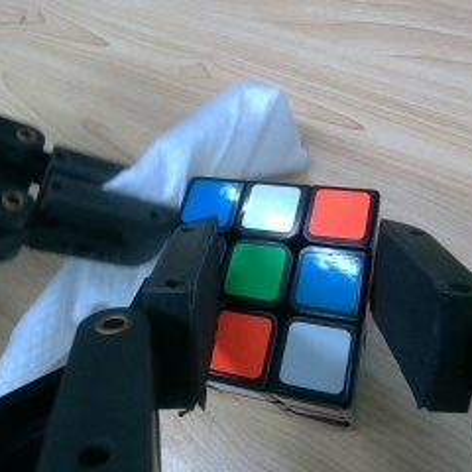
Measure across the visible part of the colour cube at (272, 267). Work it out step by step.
True size ≈ 4.7 cm
Endpoints: (259, 397), (282, 184)
Size in pixels = √((282 - 259)² + (397 - 184)²) = 214 px
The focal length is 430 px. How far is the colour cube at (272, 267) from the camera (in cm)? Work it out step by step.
Depth = focal length · true size / size in pixels = 430 · 4.7 / 214 = 9.4 cm
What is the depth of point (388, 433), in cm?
13.4
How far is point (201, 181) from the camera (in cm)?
10.8
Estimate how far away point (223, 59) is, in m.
0.234
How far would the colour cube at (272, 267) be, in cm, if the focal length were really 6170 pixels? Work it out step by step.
Depth = focal length · true size / size in pixels = 6170 · 4.7 / 214 = 135.5 cm
